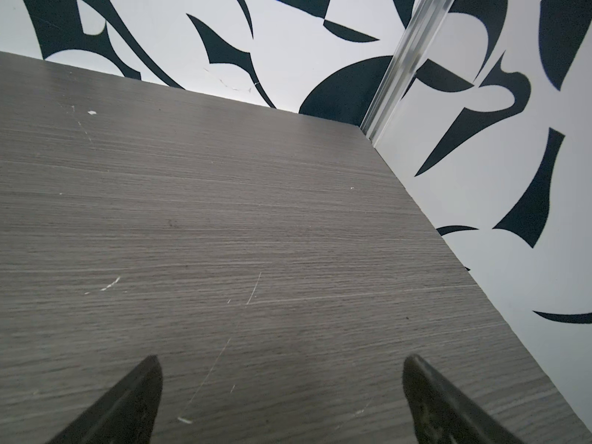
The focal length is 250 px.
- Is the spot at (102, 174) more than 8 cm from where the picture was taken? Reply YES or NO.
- YES.
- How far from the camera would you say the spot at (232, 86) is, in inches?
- About 16.1 in from the camera.
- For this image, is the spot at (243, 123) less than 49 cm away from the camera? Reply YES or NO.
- YES.
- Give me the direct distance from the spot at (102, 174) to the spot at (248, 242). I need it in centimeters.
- About 13.8 cm.
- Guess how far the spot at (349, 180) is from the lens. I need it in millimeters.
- 332 mm or so.
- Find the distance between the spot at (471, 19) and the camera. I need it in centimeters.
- Roughly 34.8 cm.
